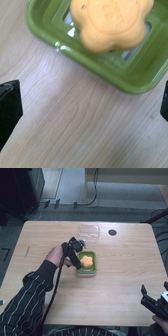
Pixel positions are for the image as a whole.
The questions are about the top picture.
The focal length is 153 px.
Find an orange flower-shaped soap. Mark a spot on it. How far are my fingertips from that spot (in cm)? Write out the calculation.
Where the fingertips would meet: at (88, 94), depth ≈ 11.4 cm
Orange flower-shaped soap: at (110, 22), depth ≈ 11.0 cm
Ahead = object depth − fingertip depth = 11.0 − 11.4 = -0.4 cm
Right of the fingertips ≈ 1.6 cm
Down from the fingertips ≈ -5.2 cm
Distance = √(ahead² + right² + down²) = √((-0.4)² + 1.6² + (-5.2)²) = 5.5 cm
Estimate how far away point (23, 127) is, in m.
0.177
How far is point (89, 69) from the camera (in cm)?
12.5
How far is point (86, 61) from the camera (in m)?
0.123
